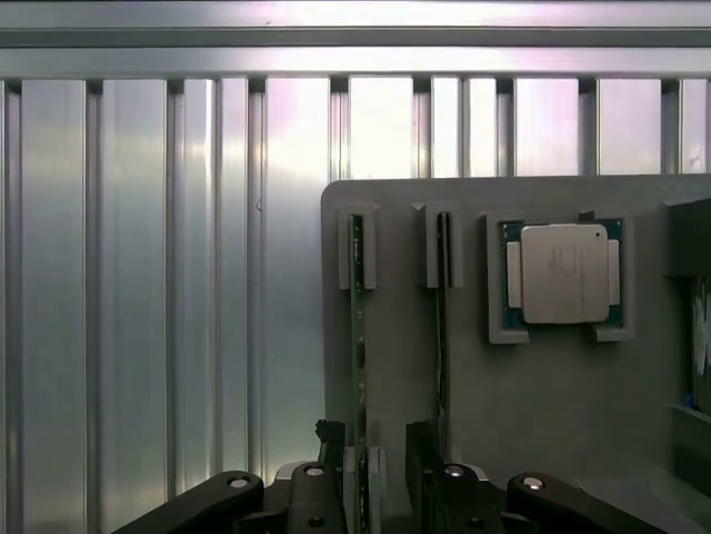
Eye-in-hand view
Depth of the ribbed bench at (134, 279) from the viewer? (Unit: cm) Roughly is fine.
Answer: 21 cm
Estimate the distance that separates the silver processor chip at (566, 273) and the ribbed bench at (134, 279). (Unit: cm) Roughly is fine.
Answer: 20 cm
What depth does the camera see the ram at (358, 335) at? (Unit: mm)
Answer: 187 mm
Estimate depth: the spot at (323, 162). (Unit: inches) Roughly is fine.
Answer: 8 in
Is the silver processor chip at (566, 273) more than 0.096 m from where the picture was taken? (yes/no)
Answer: yes
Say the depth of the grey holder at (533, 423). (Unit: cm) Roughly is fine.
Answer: 20 cm
